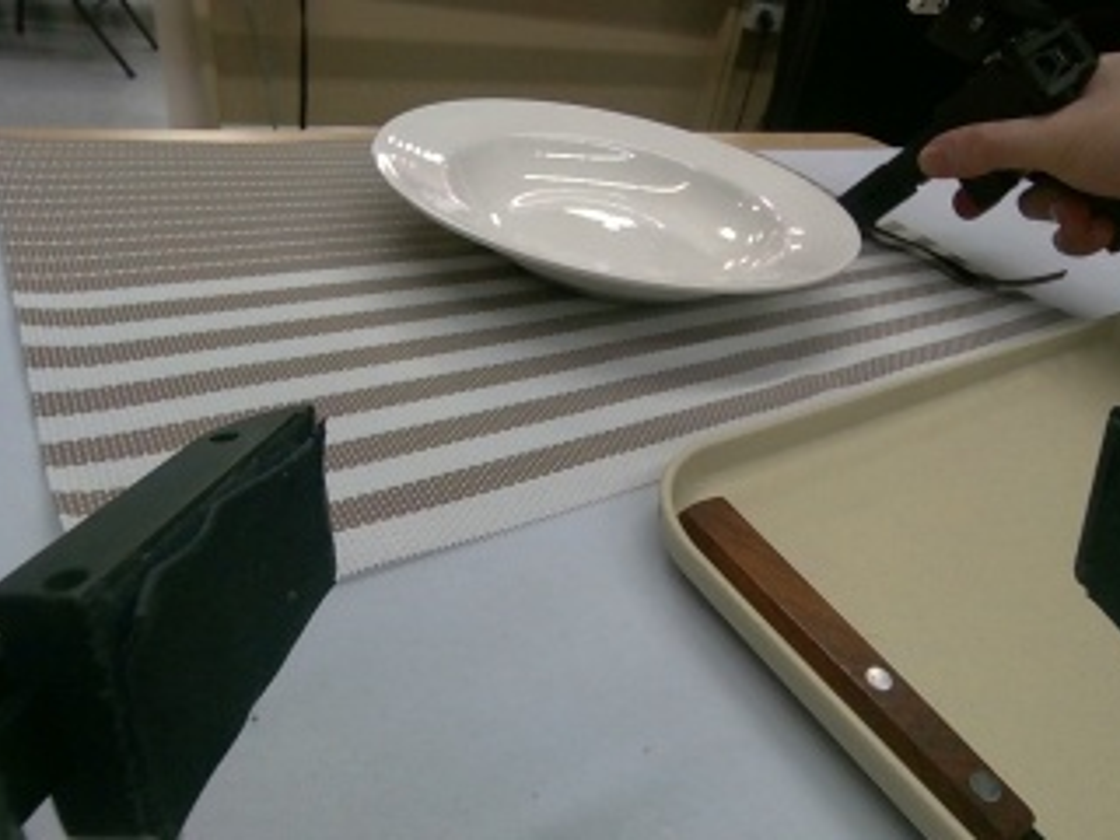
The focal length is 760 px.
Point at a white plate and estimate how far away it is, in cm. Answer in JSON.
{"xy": [621, 201], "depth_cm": 39.1}
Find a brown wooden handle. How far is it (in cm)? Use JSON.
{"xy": [838, 652], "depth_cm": 16.8}
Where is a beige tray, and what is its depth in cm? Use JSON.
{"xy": [915, 488], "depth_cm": 24.4}
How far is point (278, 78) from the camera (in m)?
1.33
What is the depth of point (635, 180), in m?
0.40
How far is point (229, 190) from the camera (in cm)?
33.0
